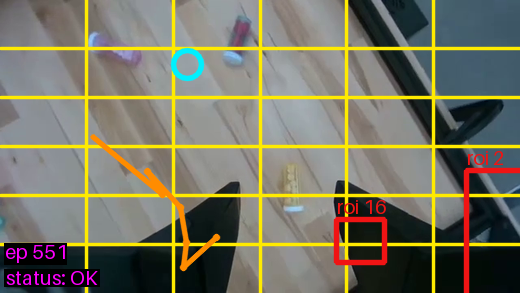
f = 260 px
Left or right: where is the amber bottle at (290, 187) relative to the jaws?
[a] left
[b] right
[b] right
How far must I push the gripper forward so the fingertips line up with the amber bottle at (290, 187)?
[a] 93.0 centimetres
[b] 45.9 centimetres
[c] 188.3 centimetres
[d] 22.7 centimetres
[d] 22.7 centimetres
